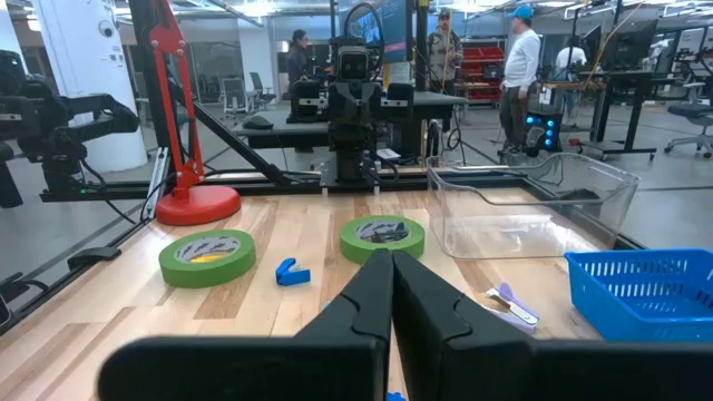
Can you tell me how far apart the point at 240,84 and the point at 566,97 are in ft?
14.326

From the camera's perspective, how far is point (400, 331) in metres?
0.087

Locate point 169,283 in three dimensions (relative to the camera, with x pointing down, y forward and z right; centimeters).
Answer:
(10.0, 44.9, -23.2)

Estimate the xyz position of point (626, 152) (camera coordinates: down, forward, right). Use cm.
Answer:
(-63.5, 447.5, 337.2)

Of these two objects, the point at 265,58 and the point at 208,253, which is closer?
the point at 208,253

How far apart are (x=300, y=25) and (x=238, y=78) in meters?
1.039

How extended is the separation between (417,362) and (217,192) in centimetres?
69.3

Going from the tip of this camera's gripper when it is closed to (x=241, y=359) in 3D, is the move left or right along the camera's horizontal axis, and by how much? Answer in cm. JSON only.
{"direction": "left", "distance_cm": 2.2}

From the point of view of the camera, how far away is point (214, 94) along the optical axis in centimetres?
471.6

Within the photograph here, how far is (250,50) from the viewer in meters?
4.611

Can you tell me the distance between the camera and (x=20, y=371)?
1.053 feet

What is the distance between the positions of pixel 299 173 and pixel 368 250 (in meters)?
0.414

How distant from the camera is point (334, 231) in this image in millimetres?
590

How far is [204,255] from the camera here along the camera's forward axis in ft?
1.538

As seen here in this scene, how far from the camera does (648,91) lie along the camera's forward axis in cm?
412.2

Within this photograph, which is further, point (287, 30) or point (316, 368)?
point (287, 30)

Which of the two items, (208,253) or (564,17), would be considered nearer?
(208,253)

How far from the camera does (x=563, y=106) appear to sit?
4.645 metres

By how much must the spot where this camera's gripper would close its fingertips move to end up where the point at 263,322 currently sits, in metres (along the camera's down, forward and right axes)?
(0.106, 0.267, -0.107)

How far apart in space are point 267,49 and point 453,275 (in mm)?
4830

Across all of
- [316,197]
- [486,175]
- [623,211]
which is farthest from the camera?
[486,175]

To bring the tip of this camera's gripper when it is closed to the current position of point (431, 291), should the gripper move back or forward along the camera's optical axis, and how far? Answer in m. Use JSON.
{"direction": "back", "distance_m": 0.034}

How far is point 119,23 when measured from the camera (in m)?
3.671

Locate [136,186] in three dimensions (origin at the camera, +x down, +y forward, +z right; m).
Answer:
(-0.036, 0.789, -0.482)

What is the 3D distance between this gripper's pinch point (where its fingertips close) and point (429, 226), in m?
0.498

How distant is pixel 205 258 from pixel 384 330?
0.449 m

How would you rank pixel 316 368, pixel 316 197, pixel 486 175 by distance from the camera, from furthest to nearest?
1. pixel 486 175
2. pixel 316 197
3. pixel 316 368
